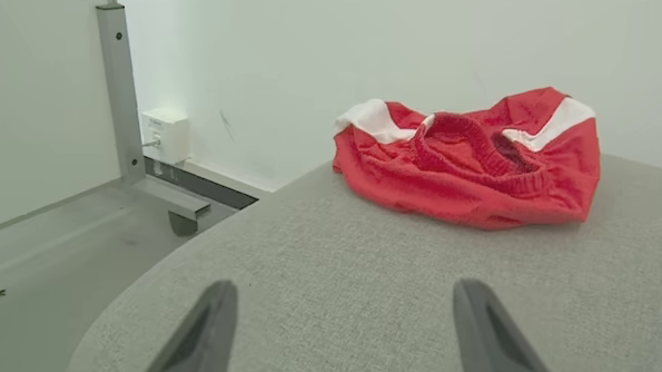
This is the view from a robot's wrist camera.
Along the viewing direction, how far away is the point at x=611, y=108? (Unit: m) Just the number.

0.708

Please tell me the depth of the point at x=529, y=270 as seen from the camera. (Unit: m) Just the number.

0.329

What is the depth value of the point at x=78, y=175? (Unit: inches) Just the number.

38.6

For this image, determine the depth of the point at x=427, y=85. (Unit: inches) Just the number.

32.9

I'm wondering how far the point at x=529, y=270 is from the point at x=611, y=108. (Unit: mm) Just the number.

472

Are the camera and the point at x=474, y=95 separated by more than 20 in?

yep

